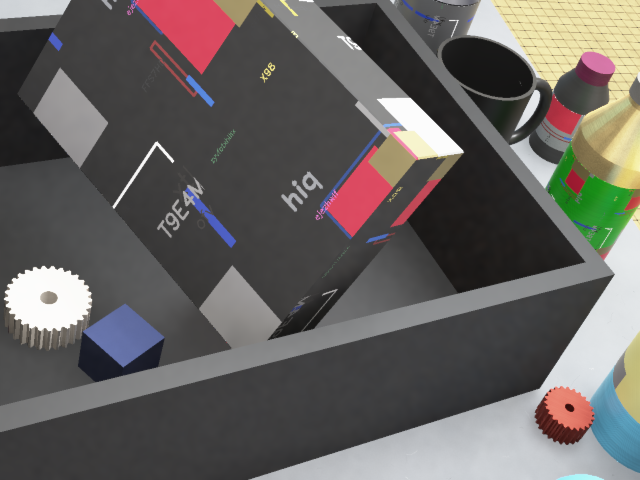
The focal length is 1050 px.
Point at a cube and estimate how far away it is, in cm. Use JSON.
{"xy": [119, 346], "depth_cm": 62.2}
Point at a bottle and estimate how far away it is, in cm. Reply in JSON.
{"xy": [572, 104], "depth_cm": 87.6}
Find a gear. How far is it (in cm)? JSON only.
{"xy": [564, 415], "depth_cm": 69.6}
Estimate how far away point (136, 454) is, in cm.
54.1
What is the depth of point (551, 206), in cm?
68.0
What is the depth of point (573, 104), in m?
0.875
